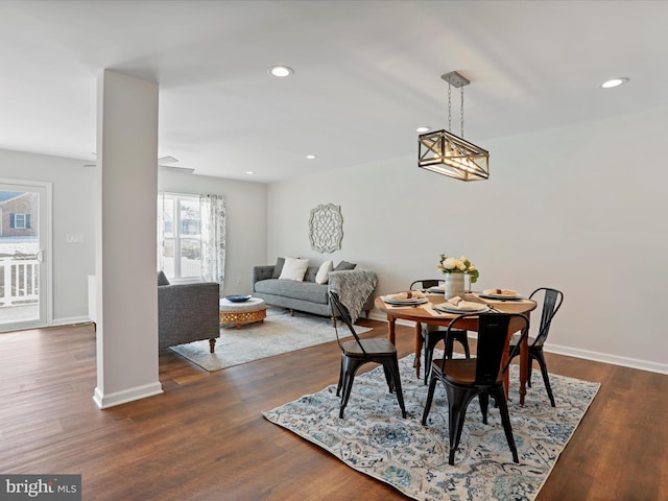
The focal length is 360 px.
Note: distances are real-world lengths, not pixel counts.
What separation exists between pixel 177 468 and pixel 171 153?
446 cm

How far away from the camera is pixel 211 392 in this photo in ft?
9.77

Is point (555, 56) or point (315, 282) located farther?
point (315, 282)

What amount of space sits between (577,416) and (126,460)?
2.92 metres

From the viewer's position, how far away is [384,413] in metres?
2.58

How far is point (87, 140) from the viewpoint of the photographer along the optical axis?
14.9 ft

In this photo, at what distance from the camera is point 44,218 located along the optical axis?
17.2 feet

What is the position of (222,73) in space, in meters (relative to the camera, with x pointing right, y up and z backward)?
(-0.85, 1.35, -2.78)

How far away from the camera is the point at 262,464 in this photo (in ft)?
6.64

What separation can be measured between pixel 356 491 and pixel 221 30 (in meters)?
2.68

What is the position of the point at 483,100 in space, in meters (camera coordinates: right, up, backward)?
(1.35, 1.35, -3.28)

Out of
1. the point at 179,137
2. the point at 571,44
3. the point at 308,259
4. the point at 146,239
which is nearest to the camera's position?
the point at 571,44

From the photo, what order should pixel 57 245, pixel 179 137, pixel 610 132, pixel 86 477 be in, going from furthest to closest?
pixel 57 245, pixel 179 137, pixel 610 132, pixel 86 477

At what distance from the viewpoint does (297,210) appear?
7.29m

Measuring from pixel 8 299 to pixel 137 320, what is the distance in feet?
12.3

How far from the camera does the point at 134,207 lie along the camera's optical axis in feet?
9.26

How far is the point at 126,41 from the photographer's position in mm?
2314

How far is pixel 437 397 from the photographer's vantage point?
2869mm

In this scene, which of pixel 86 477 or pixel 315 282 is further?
pixel 315 282

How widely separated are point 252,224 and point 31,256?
372 centimetres

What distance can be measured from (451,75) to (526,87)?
0.73 m

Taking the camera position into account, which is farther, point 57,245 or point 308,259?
point 308,259

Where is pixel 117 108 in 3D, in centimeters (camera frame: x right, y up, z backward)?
(-163, 107, -275)
